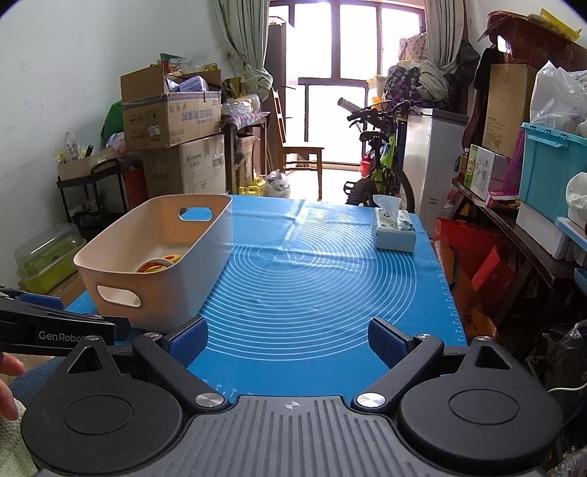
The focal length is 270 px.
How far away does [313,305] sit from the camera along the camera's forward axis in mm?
431

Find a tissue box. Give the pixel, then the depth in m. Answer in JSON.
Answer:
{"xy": [392, 229], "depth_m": 0.564}

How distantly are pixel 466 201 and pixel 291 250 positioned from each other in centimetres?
110.0

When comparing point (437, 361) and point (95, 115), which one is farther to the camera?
point (95, 115)

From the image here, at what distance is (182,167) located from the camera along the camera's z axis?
3.589 feet

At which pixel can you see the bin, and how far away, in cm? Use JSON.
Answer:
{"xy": [121, 235], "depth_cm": 44.3}

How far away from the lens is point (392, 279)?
19.40 inches

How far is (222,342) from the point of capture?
35.8 centimetres

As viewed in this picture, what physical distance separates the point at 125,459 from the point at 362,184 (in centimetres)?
99.8

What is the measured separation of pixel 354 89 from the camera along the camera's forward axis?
9.105ft

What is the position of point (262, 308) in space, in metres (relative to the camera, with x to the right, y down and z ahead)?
(-0.050, 0.078, 0.423)

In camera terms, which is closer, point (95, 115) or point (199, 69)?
point (95, 115)

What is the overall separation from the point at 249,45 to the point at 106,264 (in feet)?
6.853

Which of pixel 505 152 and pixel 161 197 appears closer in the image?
pixel 161 197

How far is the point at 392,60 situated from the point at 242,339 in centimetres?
339.6

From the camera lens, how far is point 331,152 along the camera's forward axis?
3230 millimetres

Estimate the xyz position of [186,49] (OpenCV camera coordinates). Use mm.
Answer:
(-878, -1706, 1625)

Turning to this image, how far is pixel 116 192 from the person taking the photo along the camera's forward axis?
1.114 meters

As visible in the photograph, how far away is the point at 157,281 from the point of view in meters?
0.300
